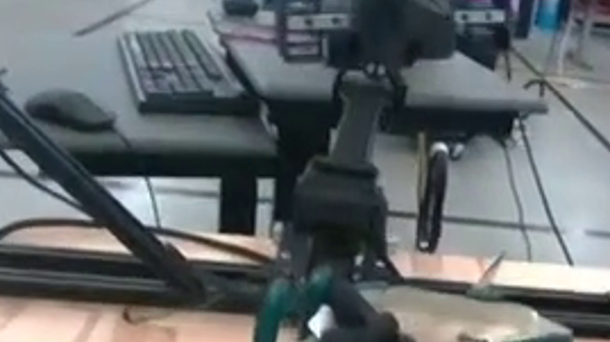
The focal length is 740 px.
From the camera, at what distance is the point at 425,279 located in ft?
2.723

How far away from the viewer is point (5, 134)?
0.719 m

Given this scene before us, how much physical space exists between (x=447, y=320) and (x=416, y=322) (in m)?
0.025

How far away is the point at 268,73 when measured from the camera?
110.8 centimetres

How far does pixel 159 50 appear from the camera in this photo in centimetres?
136.0

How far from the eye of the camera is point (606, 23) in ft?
18.247

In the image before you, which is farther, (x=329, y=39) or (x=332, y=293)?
(x=329, y=39)

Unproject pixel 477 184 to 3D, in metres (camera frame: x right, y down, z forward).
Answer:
(0.879, 0.065, 3.687)

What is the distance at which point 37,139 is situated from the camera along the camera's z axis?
2.358ft

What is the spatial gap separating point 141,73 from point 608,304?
0.781 m

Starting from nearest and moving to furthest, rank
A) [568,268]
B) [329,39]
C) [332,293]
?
1. [332,293]
2. [329,39]
3. [568,268]

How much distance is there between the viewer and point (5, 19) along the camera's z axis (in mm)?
4406

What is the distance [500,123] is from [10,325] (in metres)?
0.733

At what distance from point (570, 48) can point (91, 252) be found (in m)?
5.526

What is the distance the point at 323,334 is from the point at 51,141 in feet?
1.234

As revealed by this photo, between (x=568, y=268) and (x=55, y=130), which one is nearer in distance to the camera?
(x=568, y=268)

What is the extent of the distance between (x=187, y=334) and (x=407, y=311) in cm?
28.6

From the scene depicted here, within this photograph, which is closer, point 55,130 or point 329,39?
point 329,39

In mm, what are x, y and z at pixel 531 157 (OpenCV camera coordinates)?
(1310, -87, 4139)

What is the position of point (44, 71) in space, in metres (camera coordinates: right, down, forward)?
(-0.382, -0.145, 1.247)

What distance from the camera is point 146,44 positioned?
1388 mm

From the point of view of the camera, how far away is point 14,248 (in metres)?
0.826

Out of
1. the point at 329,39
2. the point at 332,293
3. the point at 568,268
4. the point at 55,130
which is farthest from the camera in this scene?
the point at 55,130
